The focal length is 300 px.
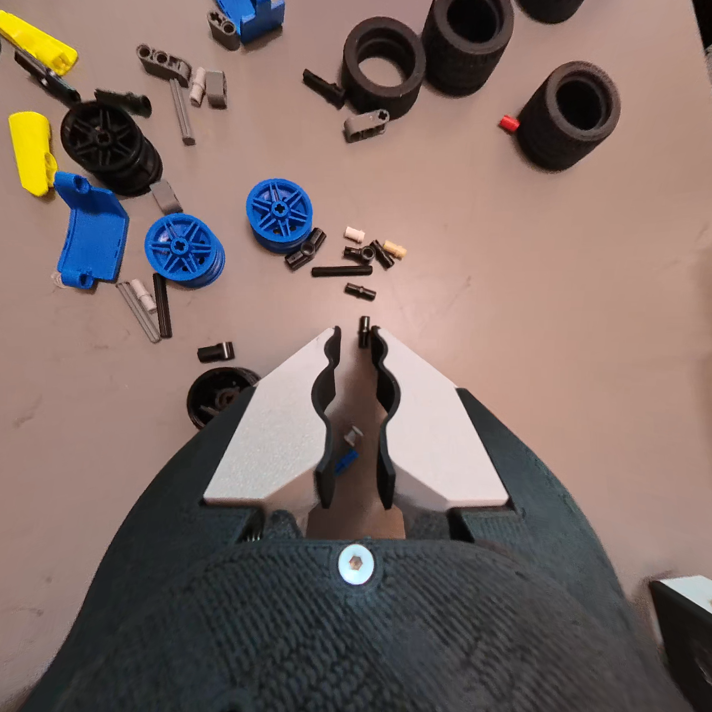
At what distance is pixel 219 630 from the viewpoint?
43 millimetres

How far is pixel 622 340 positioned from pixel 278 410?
19.9cm

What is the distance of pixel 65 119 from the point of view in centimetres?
12.7

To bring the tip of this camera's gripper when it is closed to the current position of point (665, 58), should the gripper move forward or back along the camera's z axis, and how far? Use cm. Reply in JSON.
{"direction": "forward", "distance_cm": 3.0}

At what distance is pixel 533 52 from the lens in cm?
17.4

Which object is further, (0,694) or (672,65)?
(672,65)

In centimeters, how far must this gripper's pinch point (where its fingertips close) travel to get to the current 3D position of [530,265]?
10.7

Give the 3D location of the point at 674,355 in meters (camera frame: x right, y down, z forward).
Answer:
(0.188, 0.000, 0.176)

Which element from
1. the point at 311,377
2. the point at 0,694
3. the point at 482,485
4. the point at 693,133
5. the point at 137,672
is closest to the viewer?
the point at 137,672

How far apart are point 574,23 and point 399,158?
0.457ft

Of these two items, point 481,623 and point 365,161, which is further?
point 365,161

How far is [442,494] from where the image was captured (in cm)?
6.4

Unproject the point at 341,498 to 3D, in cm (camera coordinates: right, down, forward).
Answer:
(-0.8, 7.3, 15.3)

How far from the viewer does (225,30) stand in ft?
0.494

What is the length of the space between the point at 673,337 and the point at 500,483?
0.194m

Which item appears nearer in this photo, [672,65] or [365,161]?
[365,161]

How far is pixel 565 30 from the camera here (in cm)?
17.7

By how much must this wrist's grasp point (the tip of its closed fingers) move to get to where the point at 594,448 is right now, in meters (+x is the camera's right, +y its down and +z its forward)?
(0.135, 0.066, 0.016)

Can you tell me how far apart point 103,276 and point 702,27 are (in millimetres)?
389

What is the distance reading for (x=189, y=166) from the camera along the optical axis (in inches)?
5.96

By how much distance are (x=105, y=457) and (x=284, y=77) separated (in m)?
0.212

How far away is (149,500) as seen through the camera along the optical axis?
0.063m

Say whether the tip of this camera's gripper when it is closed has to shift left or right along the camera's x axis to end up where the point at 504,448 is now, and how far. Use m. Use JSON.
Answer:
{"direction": "right", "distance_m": 0.037}

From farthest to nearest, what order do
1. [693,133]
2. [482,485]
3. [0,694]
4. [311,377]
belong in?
[693,133]
[0,694]
[311,377]
[482,485]

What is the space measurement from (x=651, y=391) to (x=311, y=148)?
9.28 inches

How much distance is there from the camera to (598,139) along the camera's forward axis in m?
0.151

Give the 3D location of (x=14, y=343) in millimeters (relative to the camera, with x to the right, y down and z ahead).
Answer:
(-160, -6, 140)
